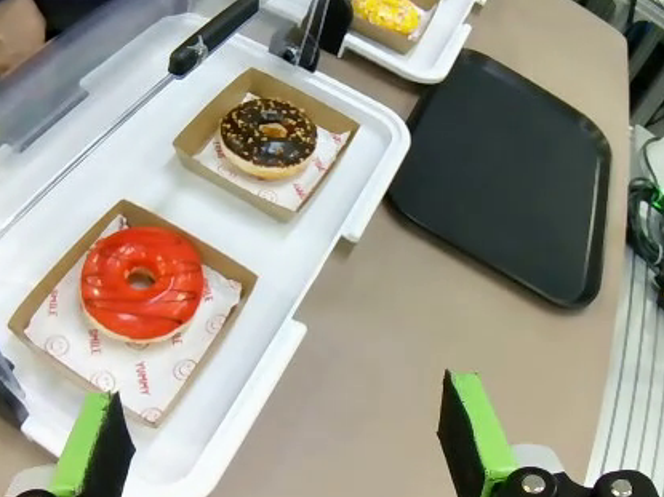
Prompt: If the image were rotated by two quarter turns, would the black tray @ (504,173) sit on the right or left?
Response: Left

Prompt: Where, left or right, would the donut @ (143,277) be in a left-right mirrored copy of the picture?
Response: Right

